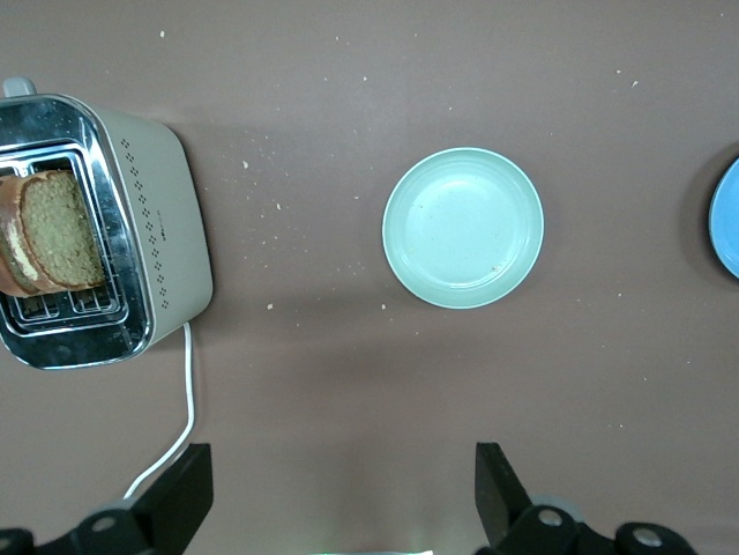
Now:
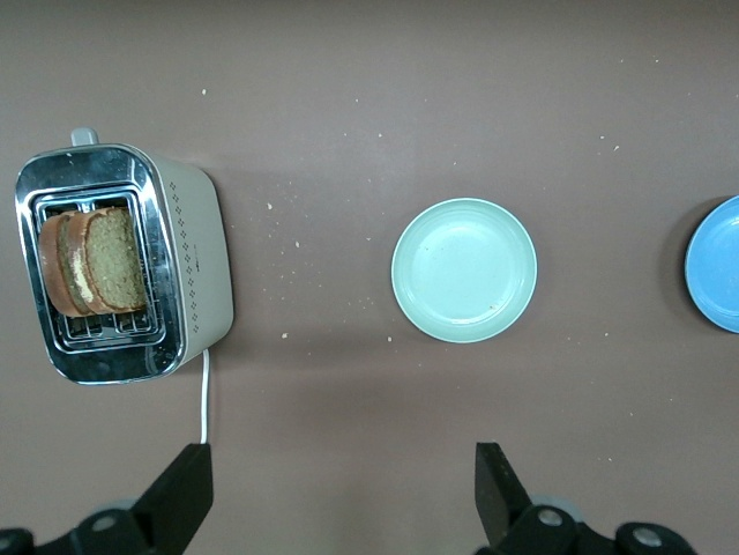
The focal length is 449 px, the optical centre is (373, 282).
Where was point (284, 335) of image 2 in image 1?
[270, 306]
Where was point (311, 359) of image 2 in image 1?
[299, 330]
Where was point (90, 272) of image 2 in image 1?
[30, 246]
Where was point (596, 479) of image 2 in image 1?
[606, 446]
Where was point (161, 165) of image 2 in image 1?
[108, 120]
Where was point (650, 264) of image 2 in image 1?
[670, 216]
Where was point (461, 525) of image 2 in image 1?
[464, 496]
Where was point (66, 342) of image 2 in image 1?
[20, 325]
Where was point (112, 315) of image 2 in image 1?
[67, 293]
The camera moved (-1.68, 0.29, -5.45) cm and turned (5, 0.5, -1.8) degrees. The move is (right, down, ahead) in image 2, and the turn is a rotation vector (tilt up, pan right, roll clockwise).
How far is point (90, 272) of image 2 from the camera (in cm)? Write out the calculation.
In image 1: (30, 246)
Lens distortion: small
Corrected for the turn = (30, 246) rotated by (-5, -0.5, 1.8) degrees = (26, 274)
Disparity in x = 26 - 90 = -64 px
Pixels from centre = 26 - 373 = -347 px
Depth = (focal length * move right - pixels from centre * move ahead) / disparity = (449 * (-1.68) - (-347) * (-5.45)) / (-64) = (-754.32 - 1891.15) / (-64) = -2645.47 / (-64) = 41.3 cm
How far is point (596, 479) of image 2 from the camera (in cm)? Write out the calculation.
In image 1: (606, 446)
Lens distortion: small
Corrected for the turn = (606, 446) rotated by (-5, -0.5, 1.8) degrees = (604, 499)
Disparity in y = 499 - 479 = 20 px
Pixels from centre = 499 - 282 = 217 px
Depth = (focal length * move down - pixels from centre * move ahead) / disparity = (449 * 0.29 - 217 * (-5.45)) / 20 = (130.21 - (-1182.65)) / 20 = 1312.86 / 20 = 65.6 cm
